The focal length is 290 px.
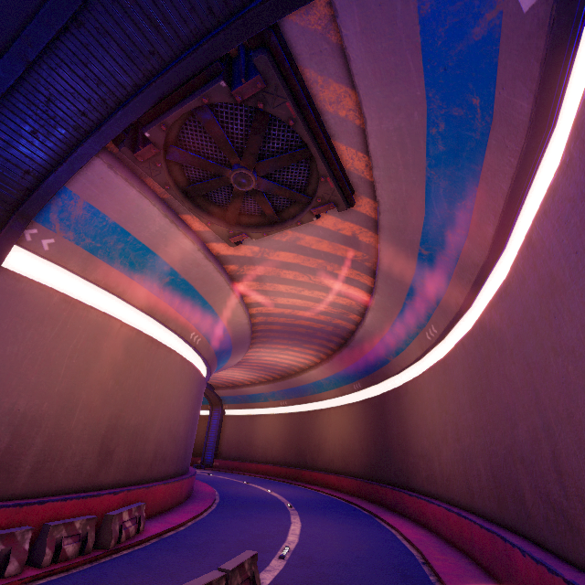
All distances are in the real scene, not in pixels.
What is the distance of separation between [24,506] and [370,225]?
1471cm

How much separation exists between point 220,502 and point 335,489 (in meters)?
13.3

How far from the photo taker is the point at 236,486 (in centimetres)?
2677

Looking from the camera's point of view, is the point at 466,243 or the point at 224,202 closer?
the point at 466,243

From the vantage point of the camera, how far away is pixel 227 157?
9.42 meters

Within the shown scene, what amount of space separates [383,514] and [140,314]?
59.7ft

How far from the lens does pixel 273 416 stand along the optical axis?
4194 centimetres

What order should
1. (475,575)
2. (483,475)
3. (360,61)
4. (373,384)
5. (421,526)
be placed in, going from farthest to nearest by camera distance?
1. (373,384)
2. (421,526)
3. (483,475)
4. (475,575)
5. (360,61)

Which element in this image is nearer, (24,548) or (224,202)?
(24,548)

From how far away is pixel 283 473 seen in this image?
3591 cm

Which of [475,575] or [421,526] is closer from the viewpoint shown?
[475,575]

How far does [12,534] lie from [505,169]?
566 inches

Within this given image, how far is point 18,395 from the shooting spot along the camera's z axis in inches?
358

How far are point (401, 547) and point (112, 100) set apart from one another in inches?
733

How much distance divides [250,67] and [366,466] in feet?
90.9

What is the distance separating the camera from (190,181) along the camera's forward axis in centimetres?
1068

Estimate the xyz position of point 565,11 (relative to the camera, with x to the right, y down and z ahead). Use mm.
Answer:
(3637, -3746, 3898)

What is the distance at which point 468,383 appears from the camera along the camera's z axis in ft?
38.5

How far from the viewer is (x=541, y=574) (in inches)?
248

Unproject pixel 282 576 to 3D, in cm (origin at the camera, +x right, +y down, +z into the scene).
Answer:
(-28, 816, 841)

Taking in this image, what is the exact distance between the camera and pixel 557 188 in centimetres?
511

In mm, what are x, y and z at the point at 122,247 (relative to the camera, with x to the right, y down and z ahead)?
(-6912, -1834, 11859)

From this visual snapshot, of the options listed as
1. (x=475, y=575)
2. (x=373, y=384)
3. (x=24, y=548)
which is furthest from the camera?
(x=373, y=384)
